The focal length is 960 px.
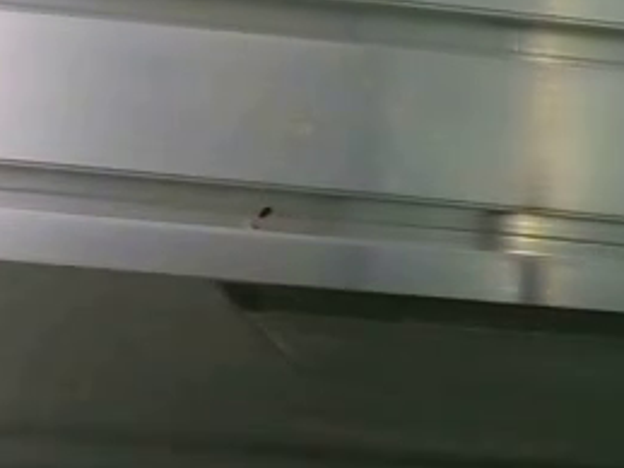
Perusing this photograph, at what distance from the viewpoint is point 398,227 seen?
0.216m

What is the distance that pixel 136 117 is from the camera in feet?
0.665

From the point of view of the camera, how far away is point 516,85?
0.216 m

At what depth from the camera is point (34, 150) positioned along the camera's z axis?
0.200 m

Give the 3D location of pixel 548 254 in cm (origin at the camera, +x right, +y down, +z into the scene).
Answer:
(5.2, 0.5, 22.1)

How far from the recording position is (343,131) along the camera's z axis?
21.1 cm

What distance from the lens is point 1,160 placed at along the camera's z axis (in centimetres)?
20.0

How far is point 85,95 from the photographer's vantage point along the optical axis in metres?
0.201

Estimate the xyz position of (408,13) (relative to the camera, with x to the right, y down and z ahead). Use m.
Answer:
(0.020, -0.047, 0.209)

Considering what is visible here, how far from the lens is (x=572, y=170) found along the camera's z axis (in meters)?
0.220

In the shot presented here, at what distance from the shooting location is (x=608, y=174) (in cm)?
22.1

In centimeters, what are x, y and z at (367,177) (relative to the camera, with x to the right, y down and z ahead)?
(1.2, -1.2, 21.3)
